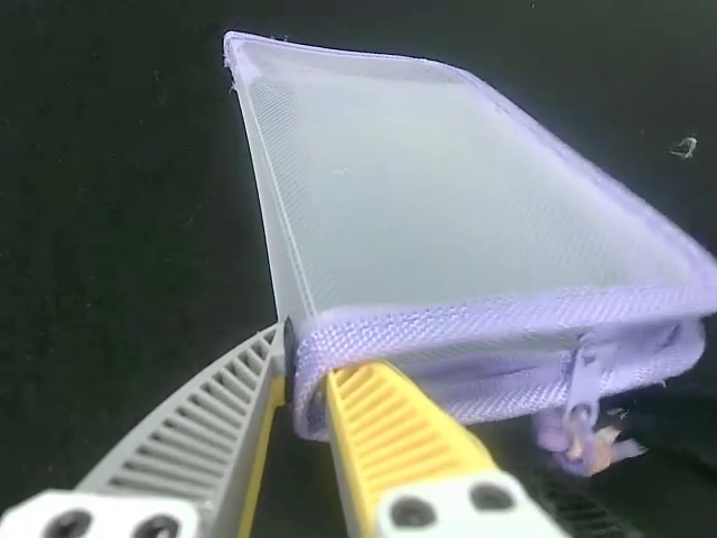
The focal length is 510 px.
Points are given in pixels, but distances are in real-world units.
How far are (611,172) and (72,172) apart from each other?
0.301 metres

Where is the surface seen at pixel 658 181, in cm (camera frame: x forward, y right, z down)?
(32.1, 19.6, -5.1)

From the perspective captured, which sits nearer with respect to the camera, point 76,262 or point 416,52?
point 76,262

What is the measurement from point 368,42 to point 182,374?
222 mm

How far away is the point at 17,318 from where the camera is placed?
0.666ft

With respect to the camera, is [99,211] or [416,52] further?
[416,52]

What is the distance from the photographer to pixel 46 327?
20.5 centimetres

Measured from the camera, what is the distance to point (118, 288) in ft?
0.718

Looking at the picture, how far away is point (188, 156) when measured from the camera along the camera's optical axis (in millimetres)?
253

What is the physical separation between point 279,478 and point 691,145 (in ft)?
1.107

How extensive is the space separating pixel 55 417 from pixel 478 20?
0.335 meters

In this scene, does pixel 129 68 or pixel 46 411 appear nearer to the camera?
pixel 46 411

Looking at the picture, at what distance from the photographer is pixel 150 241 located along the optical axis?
231mm

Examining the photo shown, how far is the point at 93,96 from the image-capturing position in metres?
0.255

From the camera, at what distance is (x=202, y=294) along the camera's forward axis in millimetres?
226

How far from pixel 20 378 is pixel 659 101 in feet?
1.344

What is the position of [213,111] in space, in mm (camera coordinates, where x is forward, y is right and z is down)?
(267, -69, -79)

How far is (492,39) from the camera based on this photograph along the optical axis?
341 millimetres

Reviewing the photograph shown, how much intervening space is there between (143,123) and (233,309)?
10.7cm

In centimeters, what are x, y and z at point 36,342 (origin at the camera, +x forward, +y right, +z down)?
(20.1, -12.2, 3.1)

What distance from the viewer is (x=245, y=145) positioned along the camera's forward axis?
26.2 centimetres
